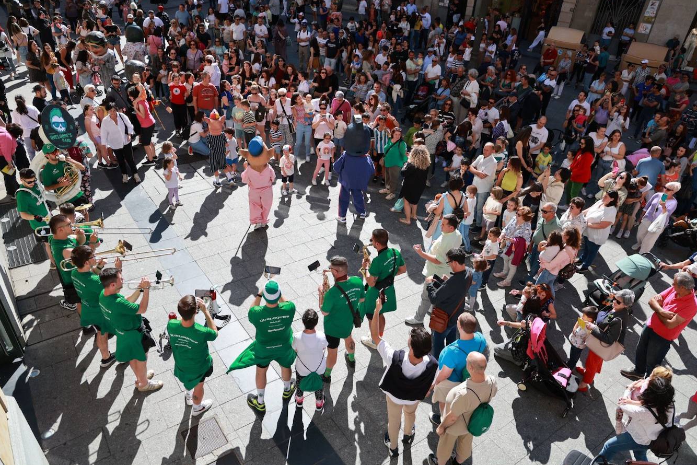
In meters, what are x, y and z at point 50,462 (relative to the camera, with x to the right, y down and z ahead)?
(-2.96, 2.29, 5.02)

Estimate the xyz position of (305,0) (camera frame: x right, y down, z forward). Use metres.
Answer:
(-2.04, -11.16, 24.43)

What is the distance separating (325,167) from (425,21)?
483 inches

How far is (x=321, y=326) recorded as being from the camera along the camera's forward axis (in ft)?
22.6

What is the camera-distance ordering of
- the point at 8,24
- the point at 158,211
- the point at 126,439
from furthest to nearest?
1. the point at 8,24
2. the point at 158,211
3. the point at 126,439

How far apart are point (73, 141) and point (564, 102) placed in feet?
46.1

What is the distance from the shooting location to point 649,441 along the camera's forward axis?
4717 mm

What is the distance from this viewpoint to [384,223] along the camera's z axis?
31.2ft

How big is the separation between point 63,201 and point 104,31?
11.2m

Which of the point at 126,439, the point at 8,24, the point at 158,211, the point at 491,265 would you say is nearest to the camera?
the point at 126,439

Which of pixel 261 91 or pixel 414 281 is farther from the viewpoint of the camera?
pixel 261 91

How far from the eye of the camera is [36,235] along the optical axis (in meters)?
6.83

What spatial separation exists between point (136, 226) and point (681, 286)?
819 centimetres

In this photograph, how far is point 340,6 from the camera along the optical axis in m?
23.6

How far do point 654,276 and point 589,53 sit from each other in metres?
10.4

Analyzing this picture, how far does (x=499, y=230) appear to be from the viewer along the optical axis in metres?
6.98

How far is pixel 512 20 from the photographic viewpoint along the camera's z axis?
70.4ft

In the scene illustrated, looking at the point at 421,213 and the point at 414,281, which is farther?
the point at 421,213

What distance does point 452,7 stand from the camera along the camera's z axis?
22.2 m

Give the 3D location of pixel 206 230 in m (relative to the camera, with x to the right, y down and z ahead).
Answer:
(-2.49, -0.04, 8.86)

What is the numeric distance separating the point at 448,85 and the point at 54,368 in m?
10.7

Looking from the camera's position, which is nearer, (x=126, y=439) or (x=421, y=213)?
(x=126, y=439)

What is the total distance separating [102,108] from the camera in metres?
9.76
